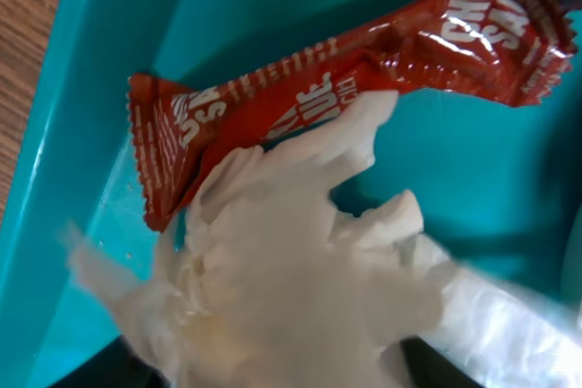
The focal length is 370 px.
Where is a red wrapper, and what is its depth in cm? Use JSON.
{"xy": [478, 43], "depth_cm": 6.0}
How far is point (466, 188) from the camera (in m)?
0.093
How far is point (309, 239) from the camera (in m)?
0.071
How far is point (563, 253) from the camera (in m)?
0.098
